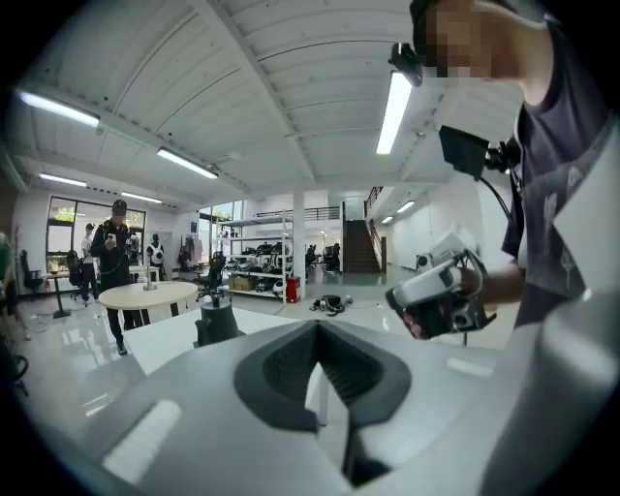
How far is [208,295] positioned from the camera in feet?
9.667

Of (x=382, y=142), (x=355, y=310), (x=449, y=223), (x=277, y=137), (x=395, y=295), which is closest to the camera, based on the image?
(x=395, y=295)

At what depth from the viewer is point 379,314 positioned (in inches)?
90.16

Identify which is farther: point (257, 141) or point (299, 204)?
point (299, 204)

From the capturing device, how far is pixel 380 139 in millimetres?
1464

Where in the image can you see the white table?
(170,337)

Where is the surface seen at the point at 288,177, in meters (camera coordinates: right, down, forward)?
(-0.629, -1.719, 3.341)

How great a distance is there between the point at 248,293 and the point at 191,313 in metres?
2.579

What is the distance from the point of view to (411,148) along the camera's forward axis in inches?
80.04

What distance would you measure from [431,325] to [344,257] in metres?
5.048

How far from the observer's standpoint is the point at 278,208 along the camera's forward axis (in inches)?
211.72

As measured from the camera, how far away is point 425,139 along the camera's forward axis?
61.97 inches

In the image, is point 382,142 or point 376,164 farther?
point 376,164

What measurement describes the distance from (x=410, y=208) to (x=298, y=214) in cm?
423.5

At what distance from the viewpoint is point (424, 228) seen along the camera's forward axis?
13.094 feet

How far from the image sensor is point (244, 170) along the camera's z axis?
2.833 metres

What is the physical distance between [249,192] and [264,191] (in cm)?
47.9

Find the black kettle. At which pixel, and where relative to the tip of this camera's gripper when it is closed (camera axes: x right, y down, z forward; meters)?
(215,322), offset (-0.311, 0.176, 0.263)

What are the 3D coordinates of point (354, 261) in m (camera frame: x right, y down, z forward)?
(1.419, 0.466, 5.058)
